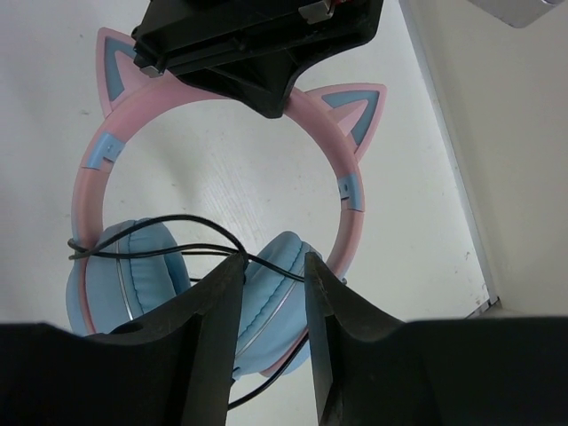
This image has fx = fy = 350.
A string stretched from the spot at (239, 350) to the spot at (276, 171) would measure 13.6 inches.
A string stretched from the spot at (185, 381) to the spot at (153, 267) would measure 5.1 inches.
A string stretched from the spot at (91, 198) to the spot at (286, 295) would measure 4.8 inches.
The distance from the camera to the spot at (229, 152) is 18.6 inches.
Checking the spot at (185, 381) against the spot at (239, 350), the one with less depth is the spot at (185, 381).
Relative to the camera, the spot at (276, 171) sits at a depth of 19.7 inches.
